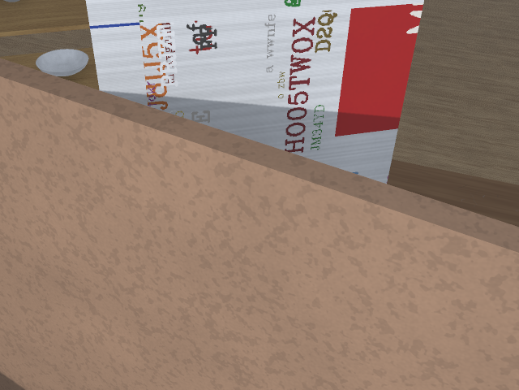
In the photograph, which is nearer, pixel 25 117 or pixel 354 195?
pixel 354 195

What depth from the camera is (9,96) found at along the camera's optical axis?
0.131m

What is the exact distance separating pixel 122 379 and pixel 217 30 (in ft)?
0.364

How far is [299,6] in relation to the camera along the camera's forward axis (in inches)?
4.95

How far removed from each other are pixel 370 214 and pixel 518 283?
0.025 metres

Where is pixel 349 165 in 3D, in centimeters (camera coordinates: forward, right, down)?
(15.7, 2.3, -0.8)

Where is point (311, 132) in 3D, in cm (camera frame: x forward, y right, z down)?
(14.7, 1.3, -1.5)

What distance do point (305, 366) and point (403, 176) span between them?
0.272 m

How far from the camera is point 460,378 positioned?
0.113 m

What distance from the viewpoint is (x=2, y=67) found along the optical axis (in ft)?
0.434

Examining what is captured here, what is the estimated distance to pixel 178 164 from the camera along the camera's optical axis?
11.7 centimetres

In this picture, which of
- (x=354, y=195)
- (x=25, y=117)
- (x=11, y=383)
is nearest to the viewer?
(x=354, y=195)

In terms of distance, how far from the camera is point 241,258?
12.4 centimetres

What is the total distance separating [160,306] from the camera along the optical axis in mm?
150

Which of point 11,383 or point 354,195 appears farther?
point 11,383

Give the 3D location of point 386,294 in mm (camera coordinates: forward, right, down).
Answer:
(110, 23, 18)

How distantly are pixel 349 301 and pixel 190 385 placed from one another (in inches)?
2.67

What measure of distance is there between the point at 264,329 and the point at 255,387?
0.076ft

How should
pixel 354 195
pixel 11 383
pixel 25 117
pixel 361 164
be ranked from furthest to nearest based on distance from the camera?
pixel 11 383, pixel 361 164, pixel 25 117, pixel 354 195

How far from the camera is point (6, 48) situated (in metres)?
2.161

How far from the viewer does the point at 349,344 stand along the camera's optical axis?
0.403 feet

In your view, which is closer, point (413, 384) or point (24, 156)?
point (413, 384)

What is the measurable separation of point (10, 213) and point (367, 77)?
0.098 meters
